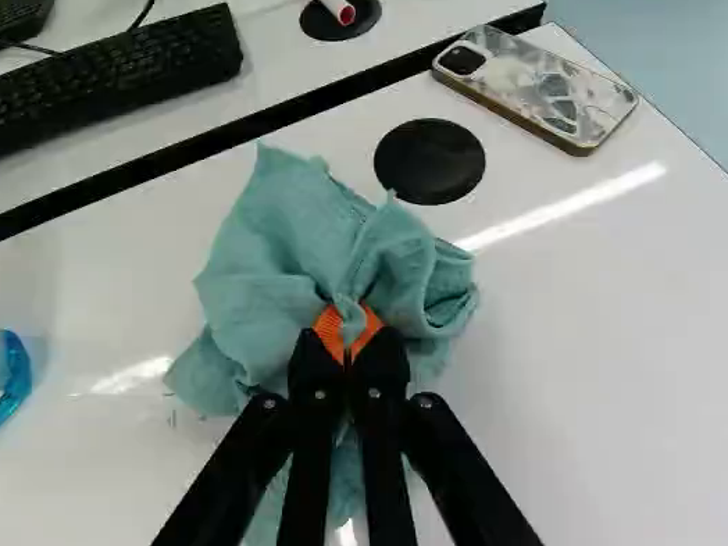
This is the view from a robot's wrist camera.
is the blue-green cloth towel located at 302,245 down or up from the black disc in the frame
Down
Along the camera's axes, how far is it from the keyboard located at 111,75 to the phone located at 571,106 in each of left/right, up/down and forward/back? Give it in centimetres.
Right 41.1 centimeters, down 5.3 centimeters, back 4.9 centimeters
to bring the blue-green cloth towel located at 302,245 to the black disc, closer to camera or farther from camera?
Farther
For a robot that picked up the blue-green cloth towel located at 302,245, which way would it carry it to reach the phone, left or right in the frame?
Right
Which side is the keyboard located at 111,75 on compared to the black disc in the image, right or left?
Left
